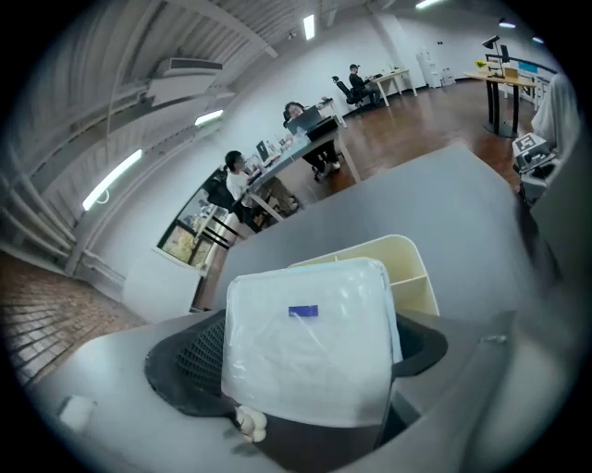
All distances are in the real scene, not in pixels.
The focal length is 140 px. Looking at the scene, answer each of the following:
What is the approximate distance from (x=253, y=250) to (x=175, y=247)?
336.0 centimetres

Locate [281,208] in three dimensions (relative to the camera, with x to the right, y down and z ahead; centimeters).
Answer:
(-24.4, -44.4, 209.6)

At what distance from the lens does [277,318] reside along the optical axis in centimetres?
7.2

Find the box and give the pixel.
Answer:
(412,272)

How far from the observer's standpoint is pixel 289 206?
81.15 inches

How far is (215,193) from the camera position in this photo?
5.685ft

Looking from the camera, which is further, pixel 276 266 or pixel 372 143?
pixel 372 143

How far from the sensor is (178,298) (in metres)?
2.378

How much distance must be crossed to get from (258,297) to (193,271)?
3722mm

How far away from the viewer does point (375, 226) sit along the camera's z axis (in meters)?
0.314

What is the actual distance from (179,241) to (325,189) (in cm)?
340.3

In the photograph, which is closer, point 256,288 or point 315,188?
point 256,288

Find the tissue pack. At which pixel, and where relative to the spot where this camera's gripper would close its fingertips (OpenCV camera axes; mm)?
[310,333], offset (-1, -3, -46)

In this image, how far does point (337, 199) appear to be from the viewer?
1.463 ft

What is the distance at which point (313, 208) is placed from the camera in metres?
0.498

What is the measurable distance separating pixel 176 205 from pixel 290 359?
3995 millimetres

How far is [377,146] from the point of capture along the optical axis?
1.634 metres

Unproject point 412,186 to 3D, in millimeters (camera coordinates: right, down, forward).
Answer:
(305, -137, 299)

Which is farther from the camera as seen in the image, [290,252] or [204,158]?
[204,158]
